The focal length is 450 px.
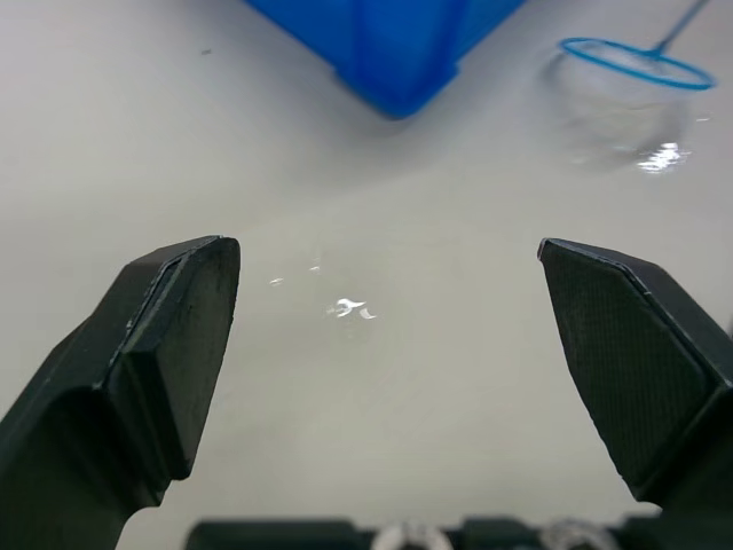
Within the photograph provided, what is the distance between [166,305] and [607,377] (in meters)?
0.070

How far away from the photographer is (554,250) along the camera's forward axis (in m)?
0.092

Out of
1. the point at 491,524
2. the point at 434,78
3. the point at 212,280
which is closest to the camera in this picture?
the point at 491,524

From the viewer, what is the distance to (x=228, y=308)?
9.3 centimetres

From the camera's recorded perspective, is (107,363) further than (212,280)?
No

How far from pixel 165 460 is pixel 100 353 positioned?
20 mm

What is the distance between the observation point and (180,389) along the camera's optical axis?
6.5cm

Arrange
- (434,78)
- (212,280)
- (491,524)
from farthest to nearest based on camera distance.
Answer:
1. (434,78)
2. (212,280)
3. (491,524)

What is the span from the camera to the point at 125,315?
61mm

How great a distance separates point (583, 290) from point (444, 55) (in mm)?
127

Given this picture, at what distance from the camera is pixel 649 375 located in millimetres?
64

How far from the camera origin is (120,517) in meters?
0.063

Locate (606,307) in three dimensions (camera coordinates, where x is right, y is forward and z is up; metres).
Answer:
(0.040, 0.074, -0.006)

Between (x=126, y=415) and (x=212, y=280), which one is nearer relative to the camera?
(x=126, y=415)

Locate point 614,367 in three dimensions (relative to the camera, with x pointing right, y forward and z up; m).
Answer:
(0.041, 0.072, -0.015)

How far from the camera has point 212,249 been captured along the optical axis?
0.081 meters

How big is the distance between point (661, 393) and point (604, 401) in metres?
0.014

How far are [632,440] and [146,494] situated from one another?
74mm

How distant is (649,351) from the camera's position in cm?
6.4

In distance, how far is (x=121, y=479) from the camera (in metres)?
0.061

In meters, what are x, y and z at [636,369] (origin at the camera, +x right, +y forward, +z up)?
(0.041, 0.067, -0.015)

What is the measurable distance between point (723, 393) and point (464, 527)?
0.118 feet
